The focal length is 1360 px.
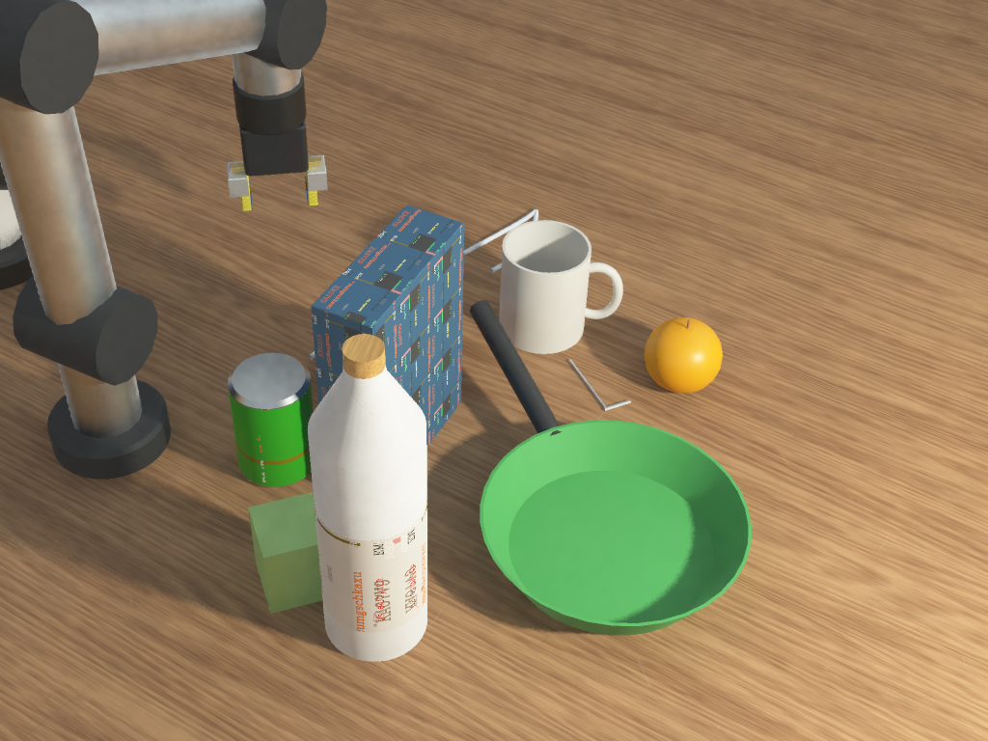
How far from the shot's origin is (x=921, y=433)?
4.442 ft

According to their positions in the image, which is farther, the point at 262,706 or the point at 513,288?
the point at 513,288

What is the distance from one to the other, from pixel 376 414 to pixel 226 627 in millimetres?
301

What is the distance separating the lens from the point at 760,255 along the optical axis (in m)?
1.561

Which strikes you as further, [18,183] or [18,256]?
[18,256]

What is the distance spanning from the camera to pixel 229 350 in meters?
1.414

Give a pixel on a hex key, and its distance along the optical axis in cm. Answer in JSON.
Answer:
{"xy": [594, 394], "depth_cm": 137.7}

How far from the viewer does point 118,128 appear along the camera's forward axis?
1713mm

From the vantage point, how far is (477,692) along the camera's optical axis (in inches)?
43.95

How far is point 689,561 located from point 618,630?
0.118 m

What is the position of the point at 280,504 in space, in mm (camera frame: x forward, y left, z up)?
(1162, 182, -114)

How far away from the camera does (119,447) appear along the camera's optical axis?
1.260 m

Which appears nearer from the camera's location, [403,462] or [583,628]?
[403,462]

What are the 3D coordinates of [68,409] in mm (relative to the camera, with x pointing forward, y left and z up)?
(1294, 404, -37)

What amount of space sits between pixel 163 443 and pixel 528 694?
0.433 m

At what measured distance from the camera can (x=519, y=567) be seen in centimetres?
120.8

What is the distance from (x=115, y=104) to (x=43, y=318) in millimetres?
654

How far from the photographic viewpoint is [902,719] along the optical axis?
110.9 centimetres

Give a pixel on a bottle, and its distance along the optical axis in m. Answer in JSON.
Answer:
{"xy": [370, 507], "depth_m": 1.005}
